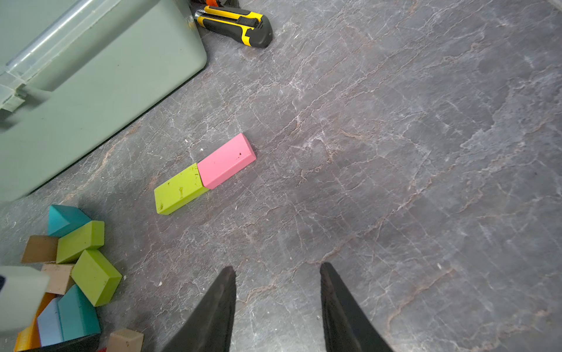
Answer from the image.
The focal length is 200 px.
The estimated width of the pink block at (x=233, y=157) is 3.2 centimeters.
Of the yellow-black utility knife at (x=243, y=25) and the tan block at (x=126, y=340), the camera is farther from the yellow-black utility knife.
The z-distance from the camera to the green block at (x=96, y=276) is 21.8 centimeters.
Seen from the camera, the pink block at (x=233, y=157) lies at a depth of 20.3 centimeters.
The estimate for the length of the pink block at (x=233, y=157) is 6.1 centimeters.
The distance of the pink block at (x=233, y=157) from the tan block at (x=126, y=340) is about 18.9 centimeters.
